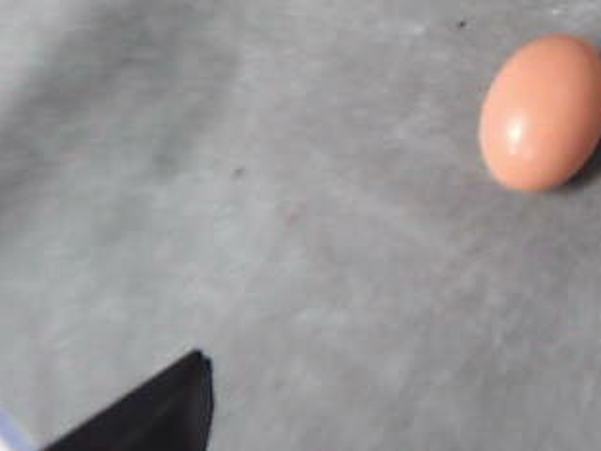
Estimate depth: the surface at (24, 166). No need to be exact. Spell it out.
Five hundred one millimetres.
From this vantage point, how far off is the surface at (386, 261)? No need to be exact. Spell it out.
Three hundred forty-six millimetres.
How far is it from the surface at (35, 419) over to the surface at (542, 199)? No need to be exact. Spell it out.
Two hundred fifty-six millimetres.
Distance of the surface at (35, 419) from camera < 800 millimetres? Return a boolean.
True
